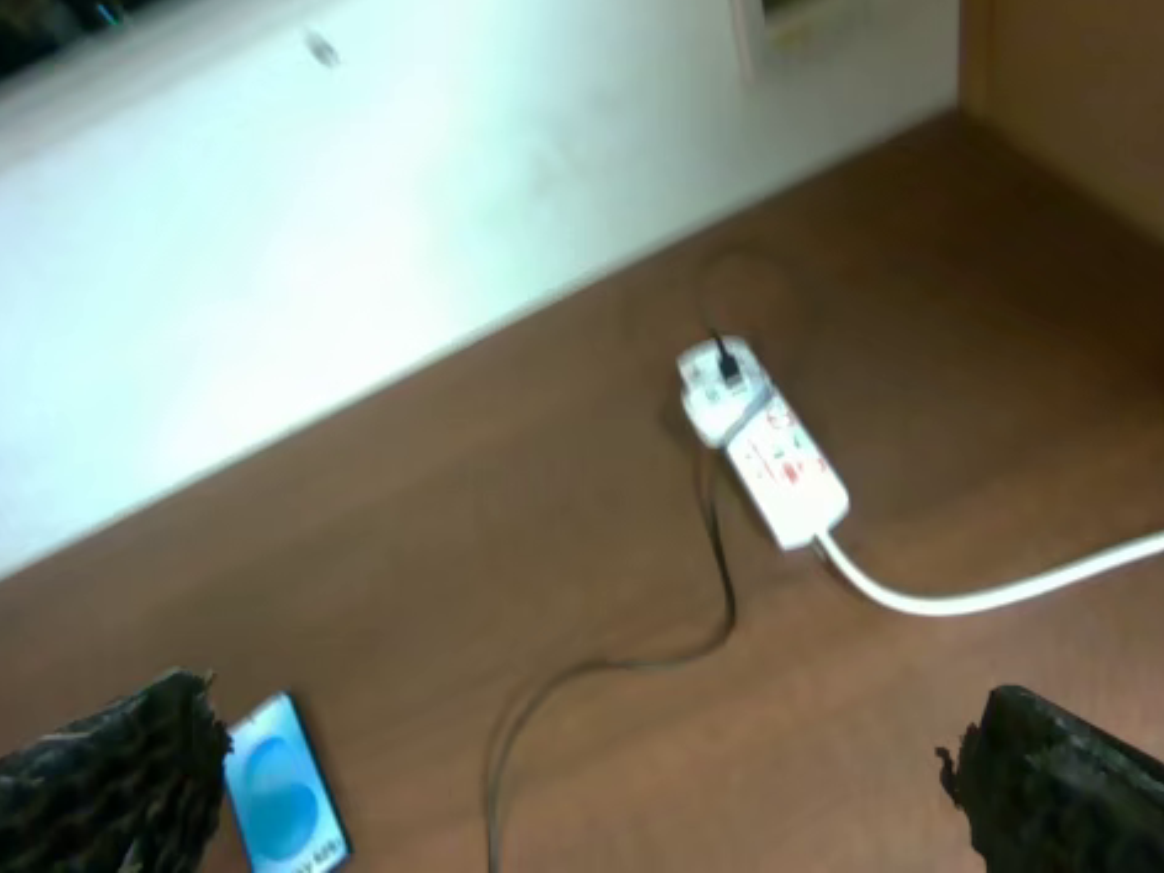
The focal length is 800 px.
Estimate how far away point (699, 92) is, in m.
0.77
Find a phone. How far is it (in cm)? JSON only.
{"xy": [292, 827], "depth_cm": 61.0}
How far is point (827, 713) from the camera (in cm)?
55.1
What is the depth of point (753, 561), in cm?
63.6
